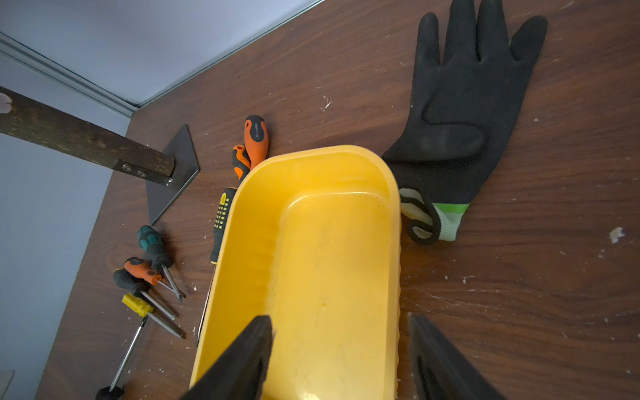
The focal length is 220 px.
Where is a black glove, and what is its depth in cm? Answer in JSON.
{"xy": [467, 92], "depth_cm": 19.4}
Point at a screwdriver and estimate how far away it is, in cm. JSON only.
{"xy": [150, 239], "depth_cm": 37.1}
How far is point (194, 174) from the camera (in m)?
0.401
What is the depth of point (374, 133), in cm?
24.8
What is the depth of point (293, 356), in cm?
21.6
